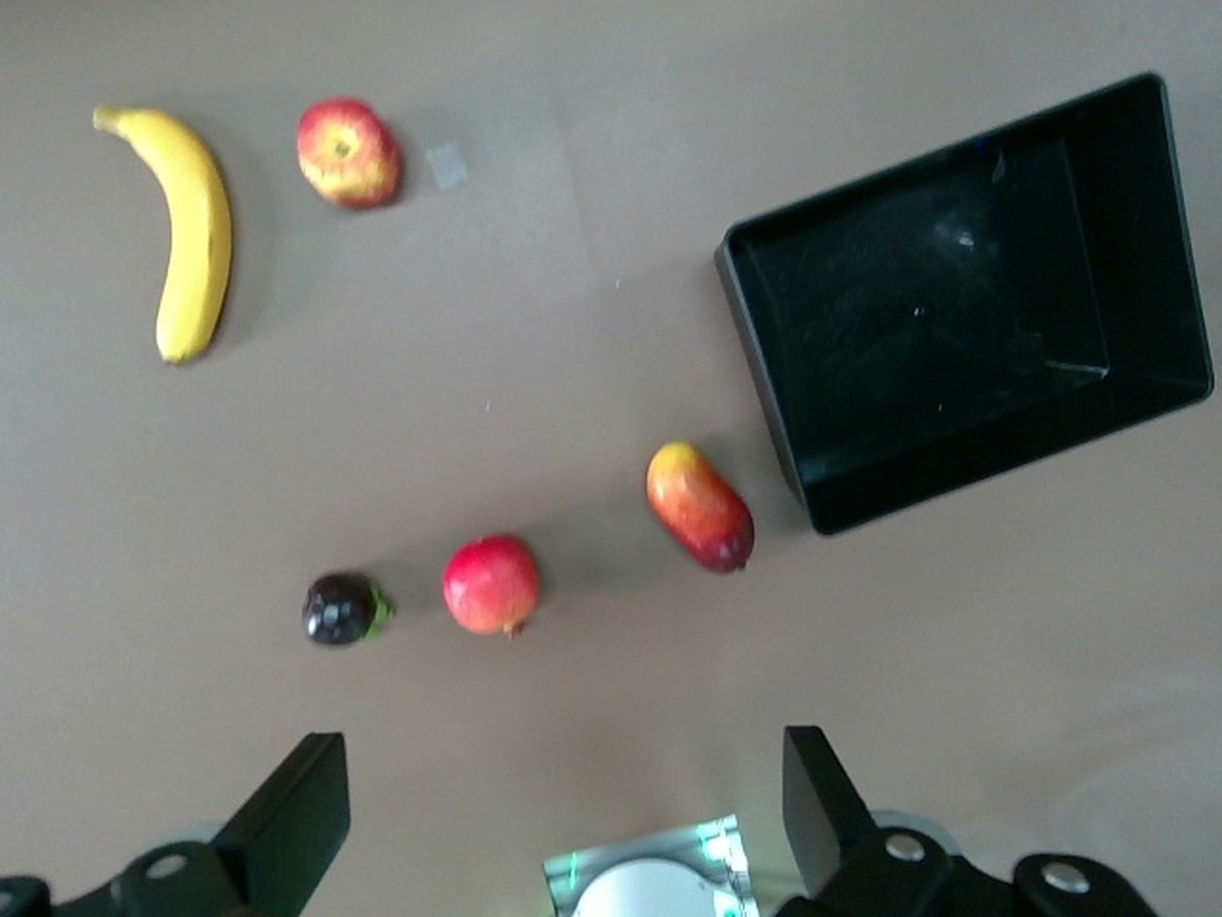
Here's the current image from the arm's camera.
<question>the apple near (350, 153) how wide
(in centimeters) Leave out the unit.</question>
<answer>7.0</answer>
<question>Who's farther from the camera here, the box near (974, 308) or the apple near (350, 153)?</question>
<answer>box</answer>
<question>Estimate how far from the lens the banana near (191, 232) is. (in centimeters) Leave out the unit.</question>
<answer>55.0</answer>
